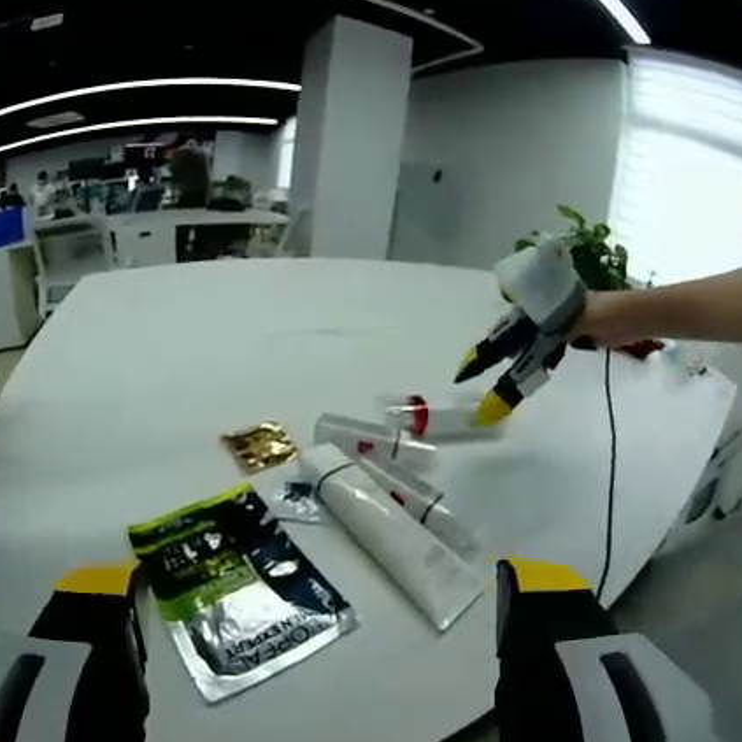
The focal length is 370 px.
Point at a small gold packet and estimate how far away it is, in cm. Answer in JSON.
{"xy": [263, 444], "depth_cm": 37.7}
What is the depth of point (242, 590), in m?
0.234
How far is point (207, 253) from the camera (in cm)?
268.5
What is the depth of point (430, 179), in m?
3.177
